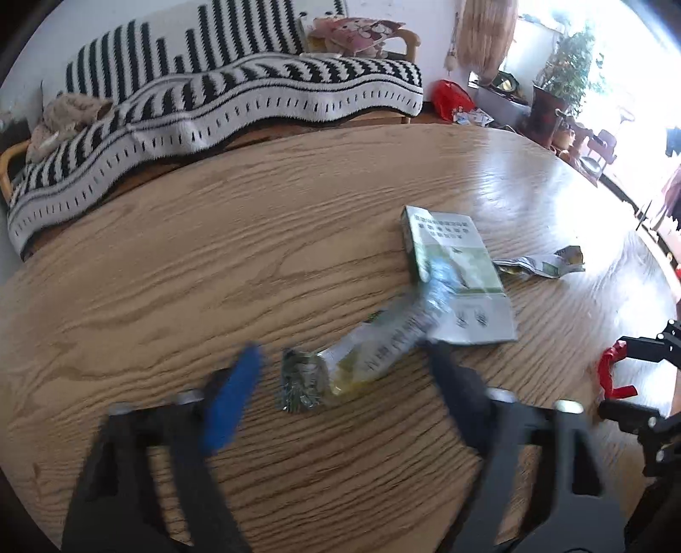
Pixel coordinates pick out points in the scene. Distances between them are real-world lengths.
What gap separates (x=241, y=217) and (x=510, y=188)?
0.289 m

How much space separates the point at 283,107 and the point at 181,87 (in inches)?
13.75

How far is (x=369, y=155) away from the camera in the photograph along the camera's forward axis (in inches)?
10.27

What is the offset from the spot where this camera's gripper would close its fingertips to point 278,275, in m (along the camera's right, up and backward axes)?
(-0.039, 0.036, -0.027)

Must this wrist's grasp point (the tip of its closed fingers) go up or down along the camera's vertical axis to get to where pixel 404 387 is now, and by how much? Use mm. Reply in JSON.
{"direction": "down", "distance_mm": 20}

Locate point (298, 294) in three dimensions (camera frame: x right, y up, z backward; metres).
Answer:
(-0.025, -0.010, -0.150)

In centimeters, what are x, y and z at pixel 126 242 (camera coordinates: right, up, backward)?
(-19.0, 3.0, -17.2)

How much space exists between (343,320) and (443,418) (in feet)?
0.245

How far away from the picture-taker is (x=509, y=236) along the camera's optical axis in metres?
0.194

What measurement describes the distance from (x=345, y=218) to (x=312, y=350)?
0.104 metres

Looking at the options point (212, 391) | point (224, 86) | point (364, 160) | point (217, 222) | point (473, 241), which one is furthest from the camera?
point (224, 86)

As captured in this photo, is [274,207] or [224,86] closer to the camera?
[274,207]

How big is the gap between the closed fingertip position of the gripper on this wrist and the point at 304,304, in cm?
3.2

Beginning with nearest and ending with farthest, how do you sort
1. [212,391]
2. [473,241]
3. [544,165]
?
[212,391] < [473,241] < [544,165]

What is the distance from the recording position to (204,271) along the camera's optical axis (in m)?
0.157

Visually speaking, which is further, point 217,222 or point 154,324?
point 217,222

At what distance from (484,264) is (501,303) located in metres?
0.029

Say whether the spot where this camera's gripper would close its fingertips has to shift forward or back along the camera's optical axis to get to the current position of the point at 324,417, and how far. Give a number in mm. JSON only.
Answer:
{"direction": "back", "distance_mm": 22}

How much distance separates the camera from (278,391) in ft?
0.376

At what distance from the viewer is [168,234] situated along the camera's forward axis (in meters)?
0.178

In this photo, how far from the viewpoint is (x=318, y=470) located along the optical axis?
3.63 inches

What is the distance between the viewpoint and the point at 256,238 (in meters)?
0.177

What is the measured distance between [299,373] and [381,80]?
3.207 ft

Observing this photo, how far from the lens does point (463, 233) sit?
0.169 metres

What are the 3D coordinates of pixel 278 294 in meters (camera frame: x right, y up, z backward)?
(-0.037, -0.010, -0.149)

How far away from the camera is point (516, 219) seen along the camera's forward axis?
0.693ft

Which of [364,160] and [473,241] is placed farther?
[364,160]
